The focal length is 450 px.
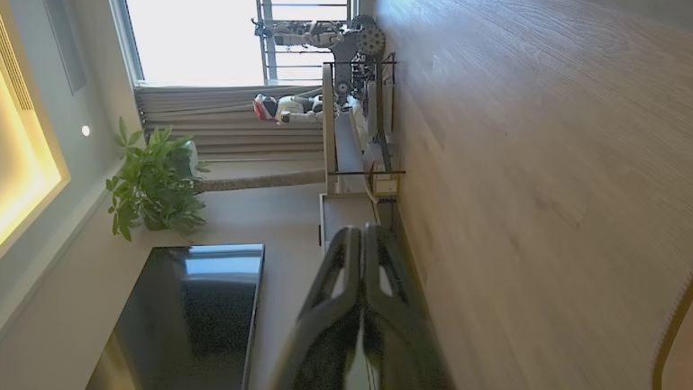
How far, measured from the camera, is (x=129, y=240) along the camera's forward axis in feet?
11.144

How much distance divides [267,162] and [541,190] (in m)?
2.966

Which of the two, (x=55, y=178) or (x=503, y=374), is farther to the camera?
(x=55, y=178)

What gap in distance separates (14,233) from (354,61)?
97.38 inches

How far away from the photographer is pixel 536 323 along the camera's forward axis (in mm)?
1054

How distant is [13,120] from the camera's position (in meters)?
3.166

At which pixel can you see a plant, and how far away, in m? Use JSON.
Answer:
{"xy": [152, 186], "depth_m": 3.399}

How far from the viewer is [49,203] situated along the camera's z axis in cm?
319.4

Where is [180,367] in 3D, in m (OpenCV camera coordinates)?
(-0.826, 0.860, 2.298)

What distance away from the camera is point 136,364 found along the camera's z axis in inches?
93.28

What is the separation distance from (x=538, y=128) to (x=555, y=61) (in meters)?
0.155

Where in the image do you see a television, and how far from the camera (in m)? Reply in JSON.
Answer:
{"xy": [180, 335], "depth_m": 2.476}

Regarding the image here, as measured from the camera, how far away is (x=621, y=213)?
0.714 meters

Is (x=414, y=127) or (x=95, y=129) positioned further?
(x=95, y=129)

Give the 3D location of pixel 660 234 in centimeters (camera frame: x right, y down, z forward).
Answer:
(44.8, 5.7, 62.8)

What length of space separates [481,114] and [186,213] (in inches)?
102.88

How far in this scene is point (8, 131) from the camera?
313.3 centimetres

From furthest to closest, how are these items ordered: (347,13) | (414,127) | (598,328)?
(347,13), (414,127), (598,328)

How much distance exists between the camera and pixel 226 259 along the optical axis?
115.17 inches
